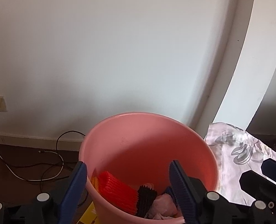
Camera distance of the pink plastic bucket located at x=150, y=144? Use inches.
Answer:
I'd say 14.6 in.
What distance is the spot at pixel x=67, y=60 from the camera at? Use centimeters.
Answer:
Roughly 61.2 cm from the viewpoint.
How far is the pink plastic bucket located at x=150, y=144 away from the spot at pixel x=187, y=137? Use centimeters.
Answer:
approx 8.6 cm
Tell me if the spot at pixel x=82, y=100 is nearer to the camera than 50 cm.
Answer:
No.
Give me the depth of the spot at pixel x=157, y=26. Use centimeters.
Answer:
I'd say 58.8 cm.
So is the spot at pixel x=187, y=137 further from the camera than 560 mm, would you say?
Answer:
No.
